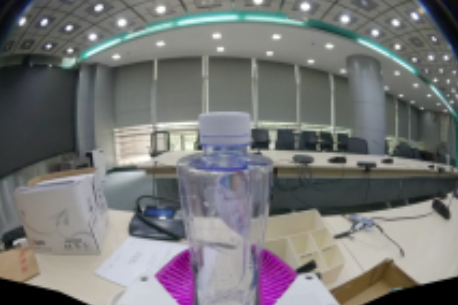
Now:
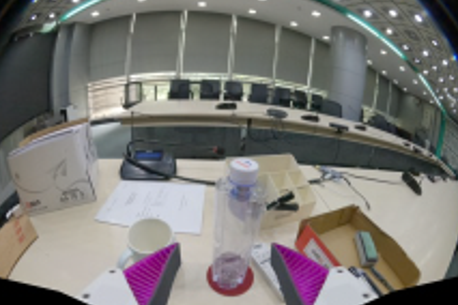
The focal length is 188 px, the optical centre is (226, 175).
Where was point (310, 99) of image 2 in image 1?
[336, 140]
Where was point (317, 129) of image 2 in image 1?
[345, 171]
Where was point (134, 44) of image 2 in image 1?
[158, 91]
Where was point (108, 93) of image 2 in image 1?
[136, 140]
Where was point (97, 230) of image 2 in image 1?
[96, 285]
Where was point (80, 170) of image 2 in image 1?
[82, 222]
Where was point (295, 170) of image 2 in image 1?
[320, 228]
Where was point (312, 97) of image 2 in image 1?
[338, 137]
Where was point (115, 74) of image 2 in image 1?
[141, 121]
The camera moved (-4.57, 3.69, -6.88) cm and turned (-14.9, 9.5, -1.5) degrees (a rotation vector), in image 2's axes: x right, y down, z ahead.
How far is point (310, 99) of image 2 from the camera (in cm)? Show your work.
Same point in image 1: (336, 140)
Lens distortion: too large to triangulate
Depth by eye ≈ 531.2 cm
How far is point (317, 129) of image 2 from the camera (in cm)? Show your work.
Same point in image 1: (345, 171)
Lens distortion: too large to triangulate
Depth by eye ≈ 173.3 cm
